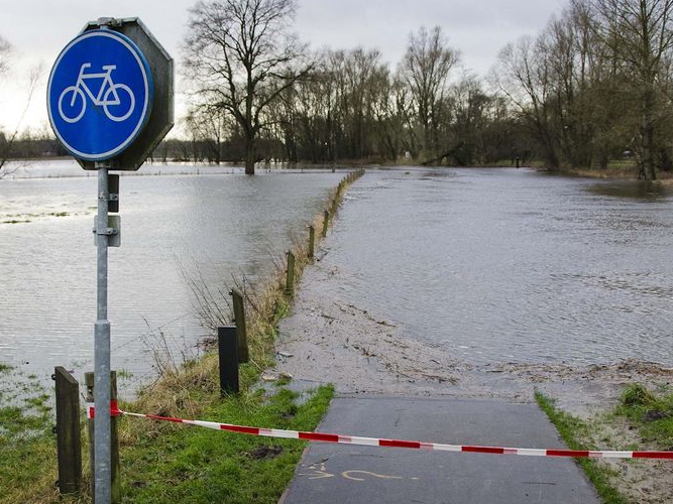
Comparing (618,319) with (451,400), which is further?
(618,319)

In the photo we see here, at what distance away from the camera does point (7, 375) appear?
8354mm

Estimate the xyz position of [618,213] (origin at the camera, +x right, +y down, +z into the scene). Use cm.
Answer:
(1140, -157, 3044)

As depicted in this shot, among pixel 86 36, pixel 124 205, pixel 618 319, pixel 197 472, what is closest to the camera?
pixel 86 36

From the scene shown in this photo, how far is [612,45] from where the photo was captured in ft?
181

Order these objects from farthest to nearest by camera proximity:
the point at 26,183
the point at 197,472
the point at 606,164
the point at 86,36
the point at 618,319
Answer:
the point at 606,164 → the point at 26,183 → the point at 618,319 → the point at 197,472 → the point at 86,36

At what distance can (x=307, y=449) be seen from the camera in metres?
5.32

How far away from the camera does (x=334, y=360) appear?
28.5ft

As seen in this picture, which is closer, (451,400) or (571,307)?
(451,400)

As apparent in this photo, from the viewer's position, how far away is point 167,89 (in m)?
3.65

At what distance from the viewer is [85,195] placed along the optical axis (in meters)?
46.3

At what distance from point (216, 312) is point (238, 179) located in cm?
5192

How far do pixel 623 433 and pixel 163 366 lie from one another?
15.7 ft

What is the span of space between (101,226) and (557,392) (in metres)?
5.26

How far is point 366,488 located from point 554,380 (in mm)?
4053

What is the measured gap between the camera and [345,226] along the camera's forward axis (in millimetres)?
25883

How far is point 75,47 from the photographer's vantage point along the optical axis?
3.53 meters

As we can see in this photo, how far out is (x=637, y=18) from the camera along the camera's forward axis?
53455 mm

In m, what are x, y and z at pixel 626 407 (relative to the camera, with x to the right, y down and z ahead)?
(2.52, 1.36, 6.50)

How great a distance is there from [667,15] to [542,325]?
49.4 meters

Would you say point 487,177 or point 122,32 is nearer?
point 122,32

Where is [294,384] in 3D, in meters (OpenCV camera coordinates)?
(-0.43, 1.34, 7.56)

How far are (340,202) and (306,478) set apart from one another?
31.6 m
